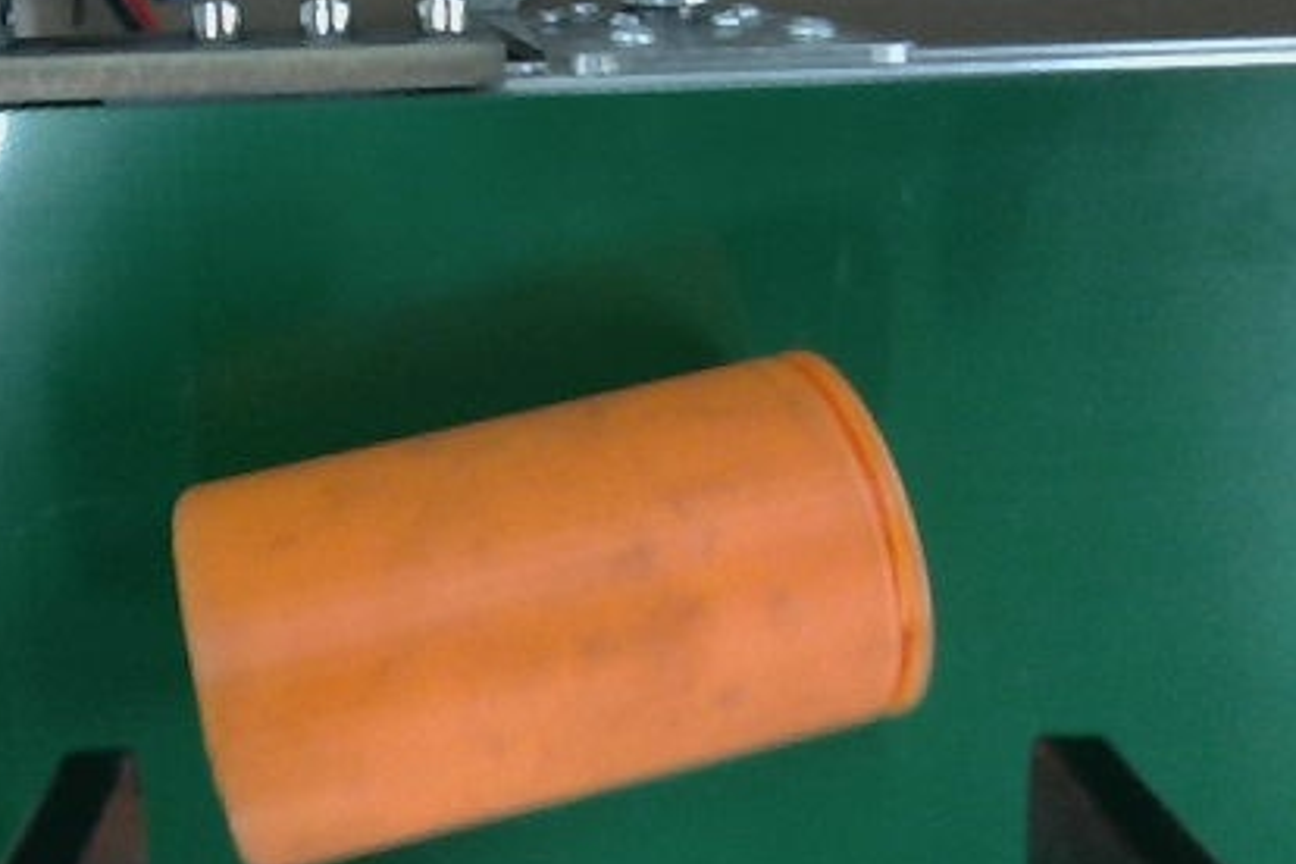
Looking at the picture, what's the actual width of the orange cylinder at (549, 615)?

4.4 centimetres.

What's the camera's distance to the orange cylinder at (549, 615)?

16.0 centimetres.

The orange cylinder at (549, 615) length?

8.3 centimetres.

